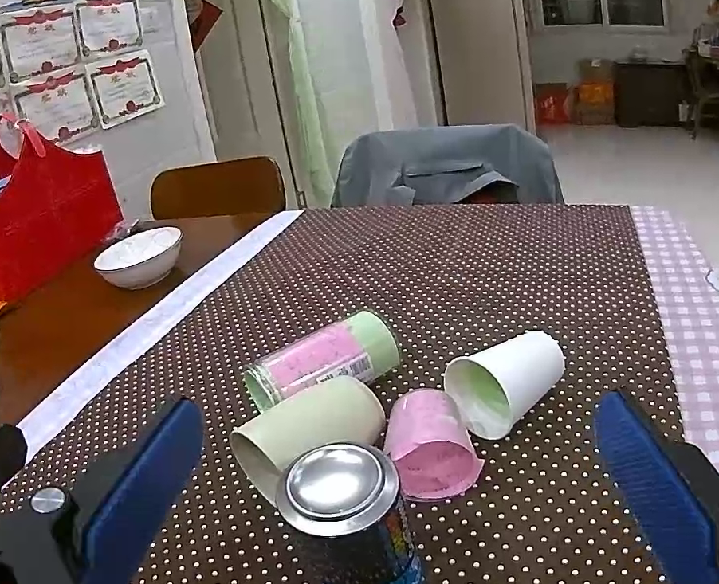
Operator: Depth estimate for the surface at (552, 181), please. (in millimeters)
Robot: 982 millimeters, roughly.
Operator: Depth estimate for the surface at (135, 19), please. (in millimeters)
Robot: 1300 millimeters, roughly.
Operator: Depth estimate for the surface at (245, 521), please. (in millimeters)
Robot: 344 millimeters, roughly.
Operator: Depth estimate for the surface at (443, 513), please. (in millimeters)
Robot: 325 millimeters, roughly.
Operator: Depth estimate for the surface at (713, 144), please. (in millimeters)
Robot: 3269 millimeters, roughly.
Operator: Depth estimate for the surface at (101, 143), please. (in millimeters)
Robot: 1261 millimeters, roughly.
